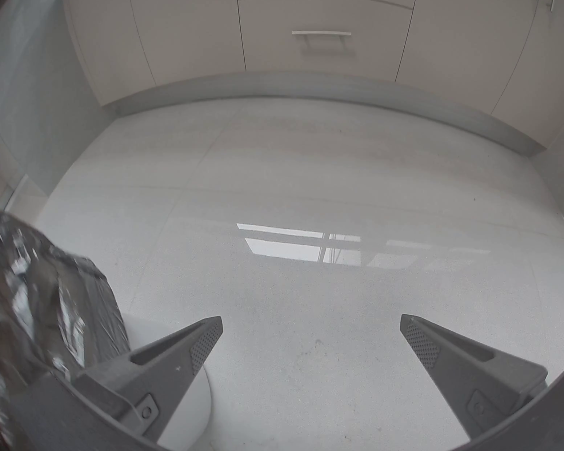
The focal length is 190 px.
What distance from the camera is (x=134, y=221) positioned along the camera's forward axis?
1.142 feet

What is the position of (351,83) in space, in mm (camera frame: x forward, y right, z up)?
(486, 208, 457)

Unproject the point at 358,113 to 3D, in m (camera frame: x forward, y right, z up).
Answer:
(0.507, 0.232, 0.356)

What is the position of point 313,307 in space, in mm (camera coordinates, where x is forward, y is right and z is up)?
(238, 40, -110)

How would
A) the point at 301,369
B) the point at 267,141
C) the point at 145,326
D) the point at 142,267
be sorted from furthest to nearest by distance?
1. the point at 267,141
2. the point at 142,267
3. the point at 145,326
4. the point at 301,369

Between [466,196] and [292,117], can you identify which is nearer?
[466,196]

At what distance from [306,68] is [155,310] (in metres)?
0.669

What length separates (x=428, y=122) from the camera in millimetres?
485

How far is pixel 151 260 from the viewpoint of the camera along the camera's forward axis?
296 millimetres

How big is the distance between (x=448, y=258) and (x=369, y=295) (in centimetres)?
16.6

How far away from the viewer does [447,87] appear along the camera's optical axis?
1.146ft

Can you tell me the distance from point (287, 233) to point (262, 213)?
0.059m

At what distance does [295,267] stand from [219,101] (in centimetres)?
68.2

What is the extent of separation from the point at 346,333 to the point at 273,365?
0.333 feet

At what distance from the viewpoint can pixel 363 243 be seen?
27.9 centimetres

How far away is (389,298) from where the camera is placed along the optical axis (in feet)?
0.751

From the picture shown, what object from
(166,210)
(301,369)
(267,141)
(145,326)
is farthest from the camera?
(267,141)

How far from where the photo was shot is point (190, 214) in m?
0.341

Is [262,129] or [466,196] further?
[262,129]

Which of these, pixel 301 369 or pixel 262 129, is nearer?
pixel 301 369

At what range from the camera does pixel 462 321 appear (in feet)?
0.617

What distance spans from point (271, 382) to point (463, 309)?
30.4 cm

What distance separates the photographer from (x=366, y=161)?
14.92 inches
